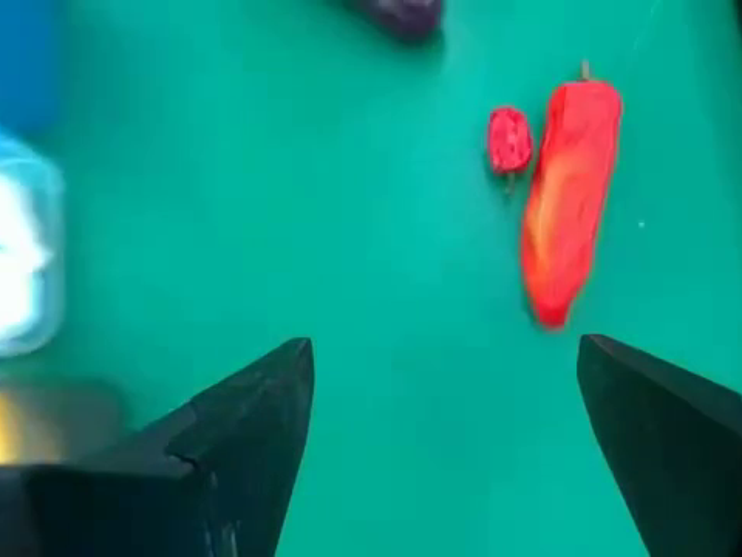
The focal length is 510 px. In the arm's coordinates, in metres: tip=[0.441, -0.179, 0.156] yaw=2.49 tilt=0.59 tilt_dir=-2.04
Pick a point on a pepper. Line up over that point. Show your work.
Pepper: at (569, 201)
Spot straight below the gripper: (448, 381)
Offset right in the picture ≈ 0.066 m
Offset up in the picture ≈ 0.090 m
Picture right, in the arm's axes = (cos(yaw), sin(yaw)) = (cos(2.49), sin(2.49)) = (-0.795, 0.606)
Picture up, in the arm's axes = (-sin(yaw), cos(yaw)) = (-0.606, -0.795)
Move = offset right × picture right + offset up × picture up = 0.066 × (-0.795, 0.606) + 0.090 × (-0.606, -0.795) = (-0.107, -0.032) m
Target = tip + move = (0.441, -0.179) + (-0.107, -0.032) = (0.334, -0.211) m
Length of the move = √((-0.107)² + (-0.032)²) = 0.112 m
Lined up before moving (within 0.02 m)? 0.112 ≥ 0.02, so no
